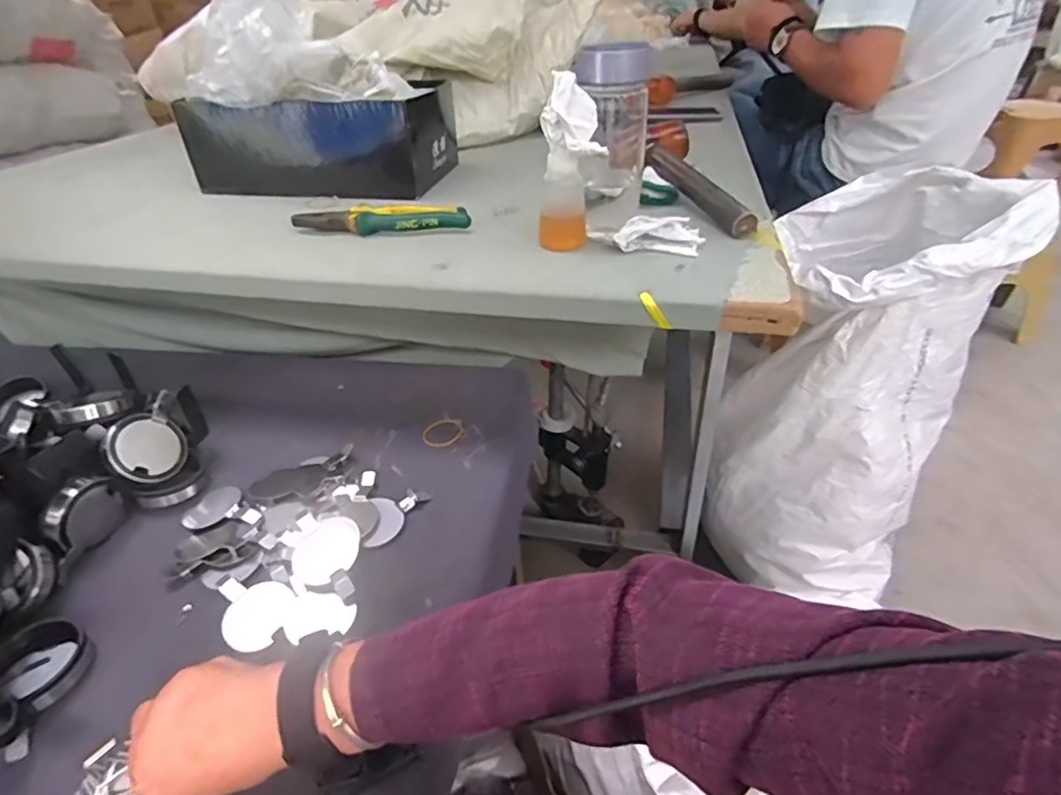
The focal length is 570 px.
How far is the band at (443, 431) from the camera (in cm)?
65.1
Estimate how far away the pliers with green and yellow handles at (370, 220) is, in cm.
64.8
